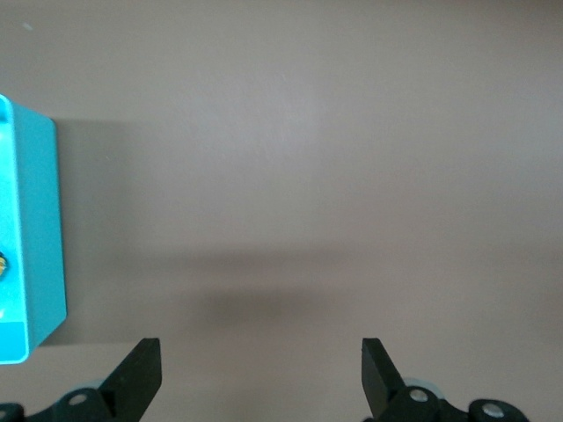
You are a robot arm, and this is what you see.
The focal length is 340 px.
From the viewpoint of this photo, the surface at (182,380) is 54.2 centimetres away.
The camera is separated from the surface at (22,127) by 40.0 centimetres.
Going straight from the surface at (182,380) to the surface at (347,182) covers 40.8 centimetres.
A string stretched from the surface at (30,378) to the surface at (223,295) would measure 32.5 centimetres.
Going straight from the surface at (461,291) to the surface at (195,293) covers 42.9 centimetres.
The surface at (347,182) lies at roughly 52.0 centimetres from the camera.
